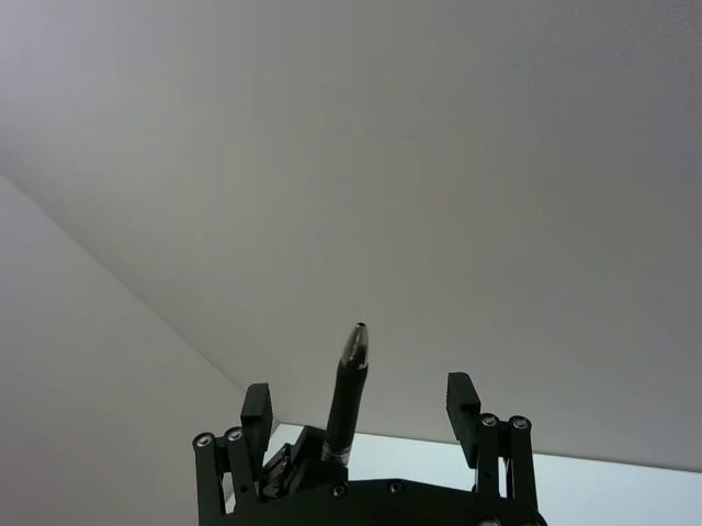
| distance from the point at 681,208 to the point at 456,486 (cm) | 38.5 |
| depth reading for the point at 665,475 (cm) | 34.4 |
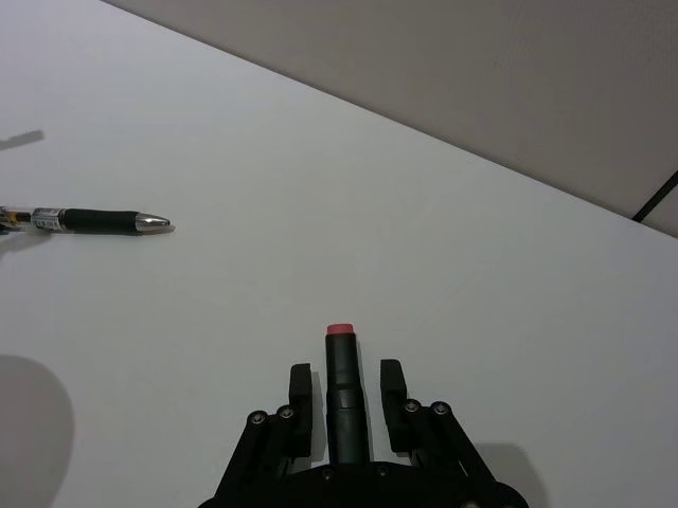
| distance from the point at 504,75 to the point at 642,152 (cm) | 7.7 |
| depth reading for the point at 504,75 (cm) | 21.5 |
